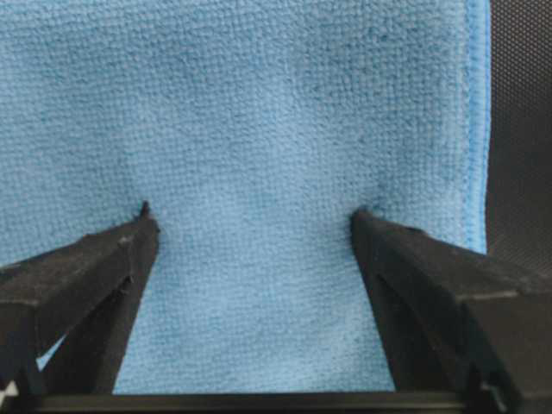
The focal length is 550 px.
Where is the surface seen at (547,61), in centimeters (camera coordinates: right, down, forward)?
(8.1, -4.1, 15.8)

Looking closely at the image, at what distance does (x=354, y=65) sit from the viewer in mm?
125

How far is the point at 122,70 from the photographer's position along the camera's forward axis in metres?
0.124

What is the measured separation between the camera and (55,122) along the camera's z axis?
12.8cm

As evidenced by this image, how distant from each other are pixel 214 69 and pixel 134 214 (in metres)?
0.053

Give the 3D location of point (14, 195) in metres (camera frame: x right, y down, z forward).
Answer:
(-0.062, -0.002, 0.135)

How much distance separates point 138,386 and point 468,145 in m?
0.115

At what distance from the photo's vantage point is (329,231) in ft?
0.475

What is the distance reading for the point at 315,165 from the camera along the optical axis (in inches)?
5.16

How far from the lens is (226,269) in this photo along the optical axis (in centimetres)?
13.8

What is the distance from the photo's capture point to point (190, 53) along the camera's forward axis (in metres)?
0.123

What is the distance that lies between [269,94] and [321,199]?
0.028 meters

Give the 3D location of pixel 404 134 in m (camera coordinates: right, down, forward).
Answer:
(0.033, -0.016, 0.129)

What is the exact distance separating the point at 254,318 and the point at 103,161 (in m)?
0.055

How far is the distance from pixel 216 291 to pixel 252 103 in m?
0.048

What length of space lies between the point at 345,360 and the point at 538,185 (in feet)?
0.257

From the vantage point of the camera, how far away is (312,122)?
0.424 feet

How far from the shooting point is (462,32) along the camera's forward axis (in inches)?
4.81
